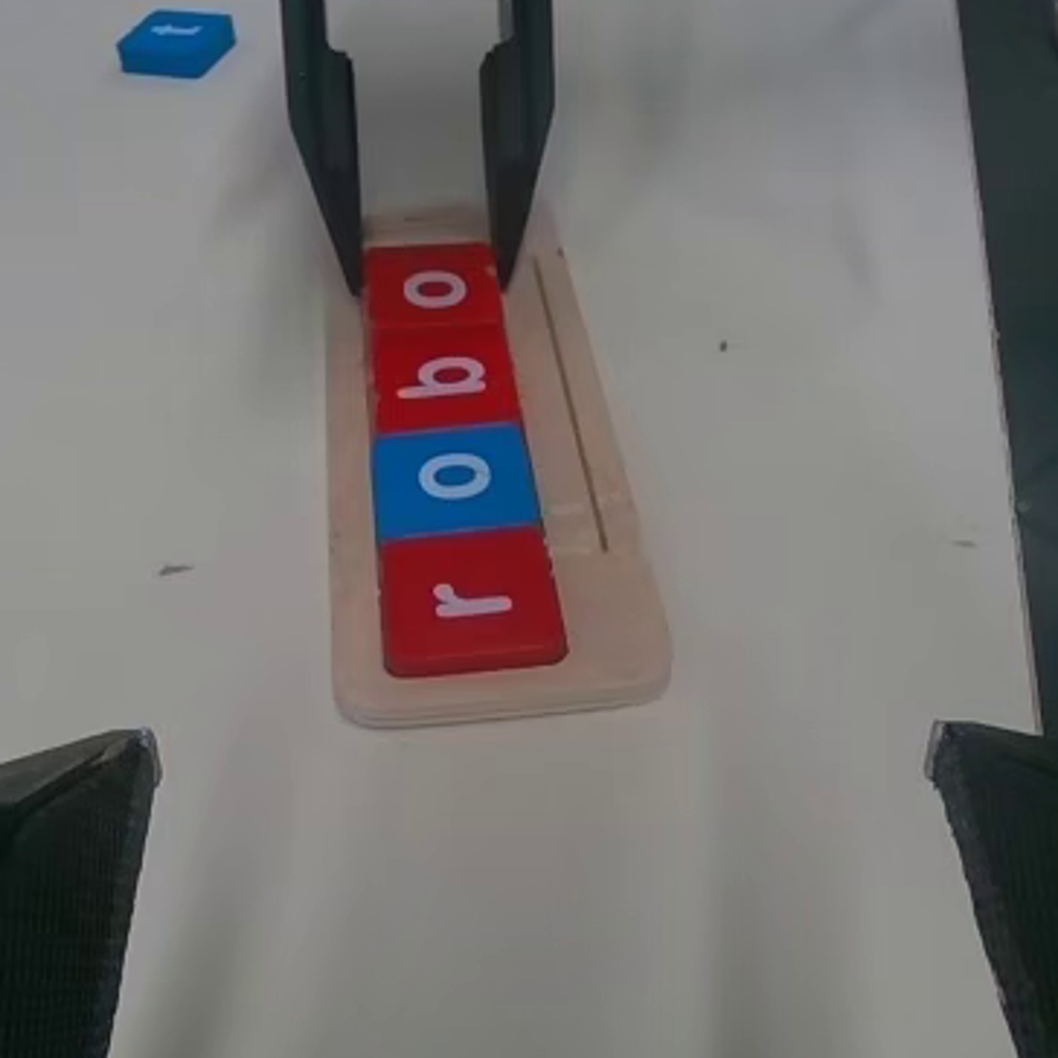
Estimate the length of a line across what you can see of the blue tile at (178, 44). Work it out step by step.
Real size ≈ 3.6 cm
Edge pixels: (120, 41), (231, 48)
Size in the image = √((231 − 120)² + (48 − 41)²) = 111 px
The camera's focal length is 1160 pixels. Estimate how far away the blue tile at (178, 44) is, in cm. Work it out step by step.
Depth = focal length × real size ÷ size in the image = 1160 × 3.6 ÷ 111 = 37.6 cm
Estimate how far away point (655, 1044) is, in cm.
16.2
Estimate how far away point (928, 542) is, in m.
0.22
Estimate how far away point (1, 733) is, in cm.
20.4
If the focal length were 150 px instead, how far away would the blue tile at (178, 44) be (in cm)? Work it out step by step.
Depth = focal length × real size ÷ size in the image = 150 × 3.6 ÷ 111 = 4.9 cm
